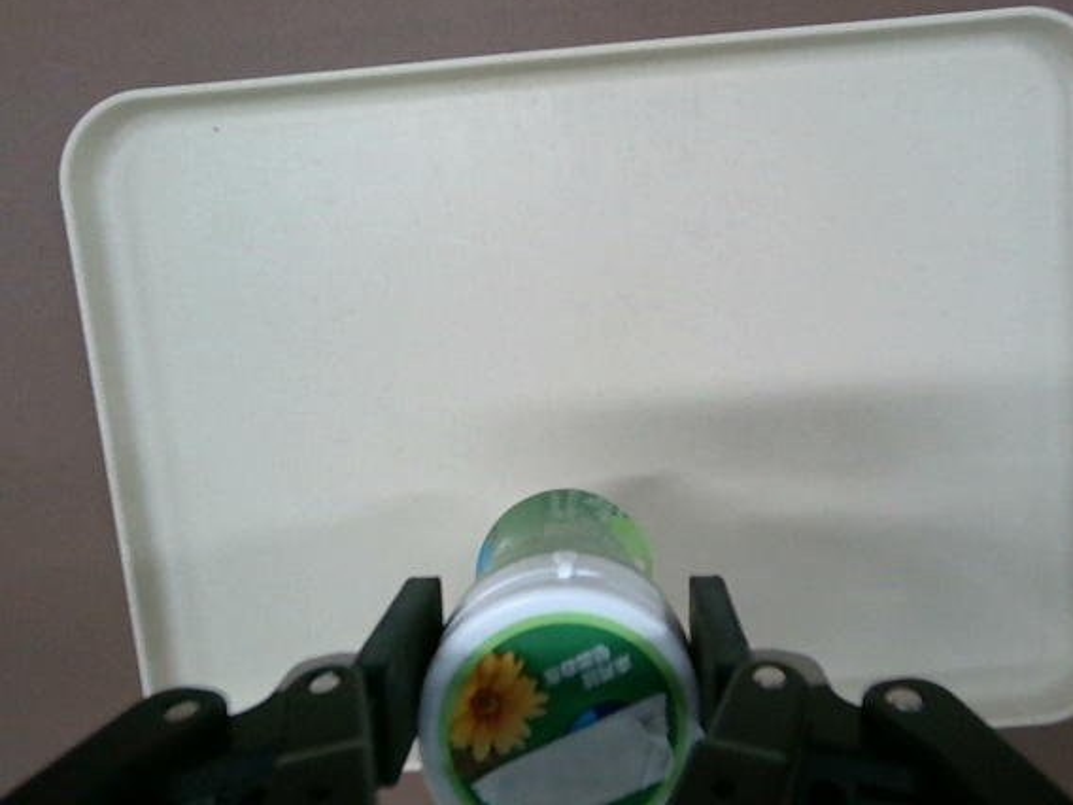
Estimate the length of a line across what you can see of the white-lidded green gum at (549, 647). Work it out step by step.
Physical span ~ 4.6 cm
Endpoints: (439, 647), (686, 647)
Apparent span = 686 - 439 = 247 px
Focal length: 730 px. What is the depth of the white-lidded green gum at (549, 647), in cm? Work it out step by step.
Depth = focal length * physical span / apparent span = 730 * 4.6 / 247 = 13.6 cm
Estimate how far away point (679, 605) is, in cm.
29.0
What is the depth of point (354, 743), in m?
0.092
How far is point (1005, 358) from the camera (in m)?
0.278
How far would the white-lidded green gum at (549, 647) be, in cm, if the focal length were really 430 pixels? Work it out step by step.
Depth = focal length * physical span / apparent span = 430 * 4.6 / 247 = 8.0 cm
